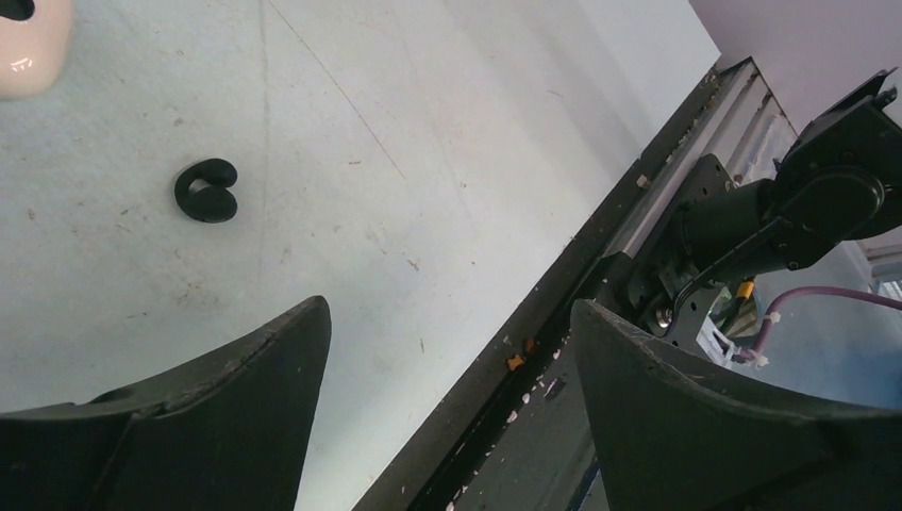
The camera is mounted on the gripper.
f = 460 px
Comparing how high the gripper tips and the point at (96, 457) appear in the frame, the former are higher.
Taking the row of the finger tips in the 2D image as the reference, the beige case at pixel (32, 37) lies above it.
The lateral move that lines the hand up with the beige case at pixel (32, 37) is 0.138 m to the left.
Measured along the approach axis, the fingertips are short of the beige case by 0.071 m.
